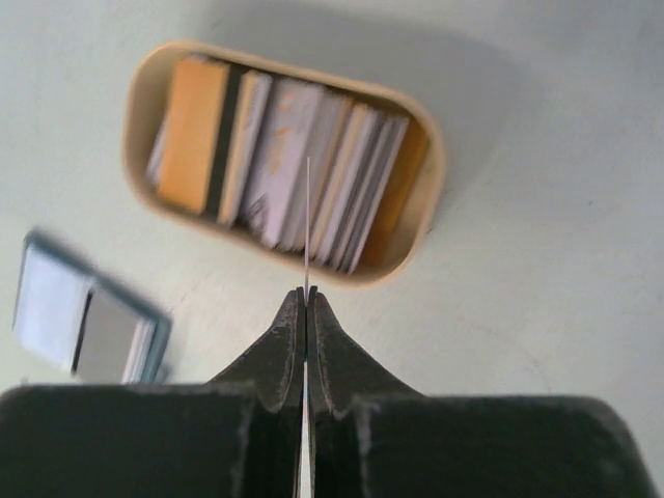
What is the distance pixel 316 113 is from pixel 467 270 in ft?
0.40

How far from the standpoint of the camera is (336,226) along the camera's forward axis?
23.9cm

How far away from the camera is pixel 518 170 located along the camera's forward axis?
239 mm

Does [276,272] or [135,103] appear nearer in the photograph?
[135,103]

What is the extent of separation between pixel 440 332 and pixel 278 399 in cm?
21.7

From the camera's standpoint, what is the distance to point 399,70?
0.817 feet

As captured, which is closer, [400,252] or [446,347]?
[400,252]

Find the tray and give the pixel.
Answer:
(417, 213)

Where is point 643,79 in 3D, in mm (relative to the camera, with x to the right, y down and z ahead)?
(145, -79, 214)

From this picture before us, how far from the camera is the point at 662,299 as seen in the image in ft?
0.75

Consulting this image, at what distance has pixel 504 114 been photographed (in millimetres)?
236

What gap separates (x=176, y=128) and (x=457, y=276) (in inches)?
7.31

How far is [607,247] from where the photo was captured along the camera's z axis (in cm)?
23.2

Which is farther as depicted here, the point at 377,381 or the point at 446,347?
the point at 446,347

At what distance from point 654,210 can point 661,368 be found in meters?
0.08

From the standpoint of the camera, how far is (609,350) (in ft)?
0.79

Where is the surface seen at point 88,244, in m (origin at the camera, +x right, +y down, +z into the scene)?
(-0.197, -0.004, 0.351)

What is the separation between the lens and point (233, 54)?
23.4cm
